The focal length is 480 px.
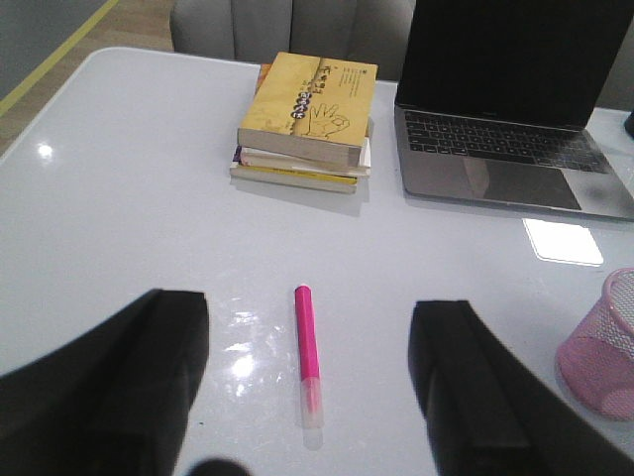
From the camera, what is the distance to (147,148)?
609 mm

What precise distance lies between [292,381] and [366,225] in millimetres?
210

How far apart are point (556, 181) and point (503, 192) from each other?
86mm

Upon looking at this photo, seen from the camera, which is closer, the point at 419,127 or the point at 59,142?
the point at 59,142

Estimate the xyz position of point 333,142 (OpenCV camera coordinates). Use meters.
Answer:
(0.018, -0.083, 0.551)

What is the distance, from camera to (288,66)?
679mm

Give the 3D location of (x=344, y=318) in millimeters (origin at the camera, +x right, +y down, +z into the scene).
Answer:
(25, 97, 457)

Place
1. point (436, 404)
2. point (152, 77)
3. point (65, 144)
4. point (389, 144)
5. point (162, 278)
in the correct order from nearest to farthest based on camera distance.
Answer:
point (436, 404)
point (162, 278)
point (65, 144)
point (389, 144)
point (152, 77)

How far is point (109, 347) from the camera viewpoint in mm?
84

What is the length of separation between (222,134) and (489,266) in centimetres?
37.5

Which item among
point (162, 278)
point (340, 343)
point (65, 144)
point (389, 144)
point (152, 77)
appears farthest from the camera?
point (152, 77)

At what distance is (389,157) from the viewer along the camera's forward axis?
0.659 m

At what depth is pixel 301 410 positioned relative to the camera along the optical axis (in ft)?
1.272

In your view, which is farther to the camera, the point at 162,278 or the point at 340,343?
the point at 162,278

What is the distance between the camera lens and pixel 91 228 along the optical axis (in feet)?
1.643

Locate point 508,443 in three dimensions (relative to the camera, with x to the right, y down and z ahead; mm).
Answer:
(27, 32, 70)

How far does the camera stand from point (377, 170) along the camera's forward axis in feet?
2.078

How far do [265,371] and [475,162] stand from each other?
1.346 feet

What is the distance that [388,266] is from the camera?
20.17 inches

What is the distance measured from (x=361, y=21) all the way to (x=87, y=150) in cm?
62.5

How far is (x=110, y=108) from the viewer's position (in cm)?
66.2

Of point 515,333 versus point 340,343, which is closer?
point 340,343

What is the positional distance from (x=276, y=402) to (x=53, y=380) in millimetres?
340
